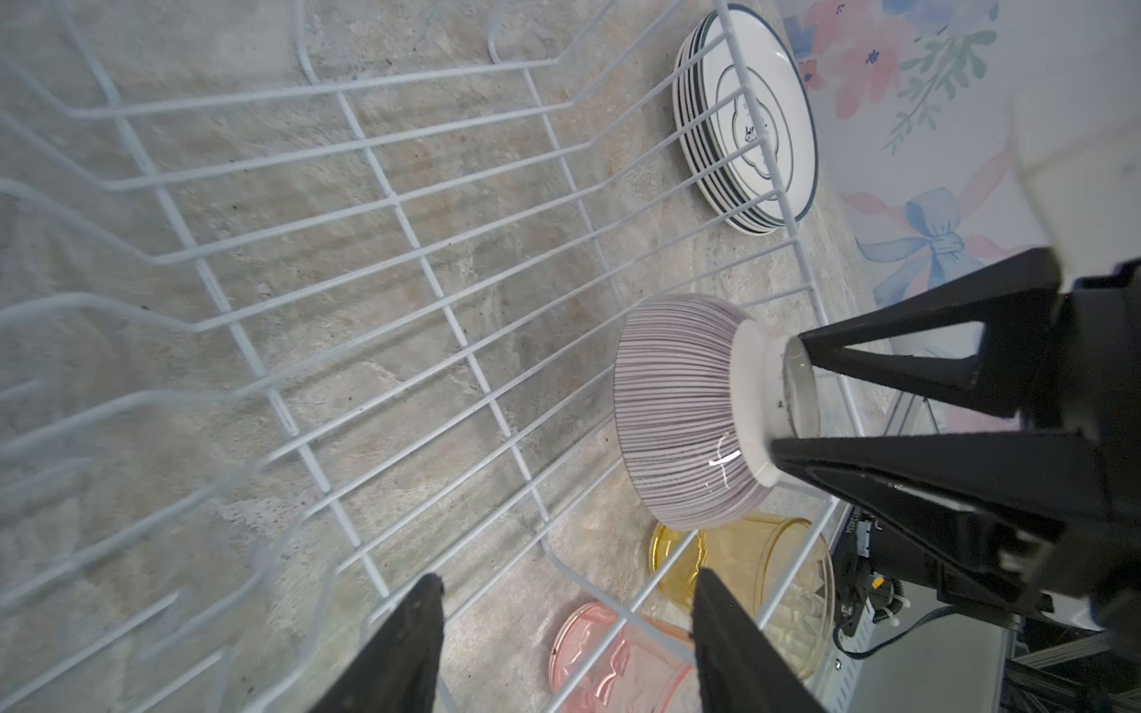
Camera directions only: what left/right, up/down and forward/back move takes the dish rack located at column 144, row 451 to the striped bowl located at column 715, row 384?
Right: 22.3 centimetres, up: 2.4 centimetres, forward: 0.4 centimetres
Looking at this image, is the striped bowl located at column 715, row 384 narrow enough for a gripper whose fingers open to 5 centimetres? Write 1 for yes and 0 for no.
0
